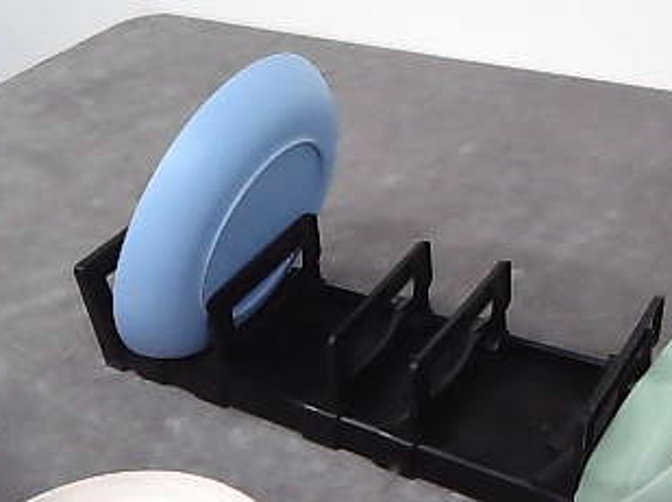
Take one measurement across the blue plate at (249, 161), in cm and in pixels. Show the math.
Physical size ≈ 18.3 cm
Edges: (118, 329), (323, 81)
Apparent size = √((323 - 118)² + (329 - 81)²) = 322 px
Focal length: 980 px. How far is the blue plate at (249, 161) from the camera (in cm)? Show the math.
Depth = focal length · physical size / apparent size = 980 · 18.3 / 322 = 55.7 cm
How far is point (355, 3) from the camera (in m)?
1.001
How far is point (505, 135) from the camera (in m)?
0.823
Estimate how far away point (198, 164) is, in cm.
49.1
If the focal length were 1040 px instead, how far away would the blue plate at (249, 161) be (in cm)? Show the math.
Depth = focal length · physical size / apparent size = 1040 · 18.3 / 322 = 59.1 cm
